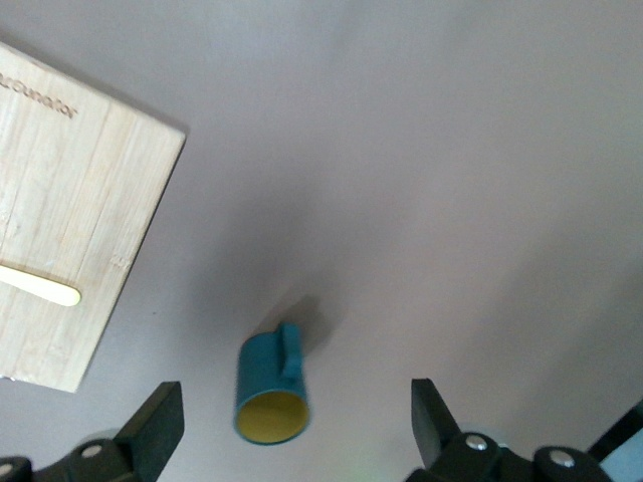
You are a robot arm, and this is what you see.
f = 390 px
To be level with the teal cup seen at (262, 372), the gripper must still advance 22.0 centimeters.
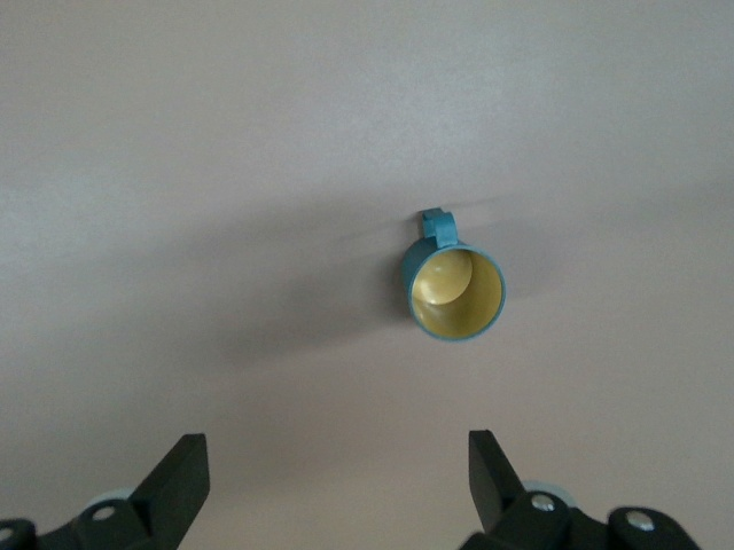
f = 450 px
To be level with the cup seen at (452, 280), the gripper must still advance 30.6 centimeters.
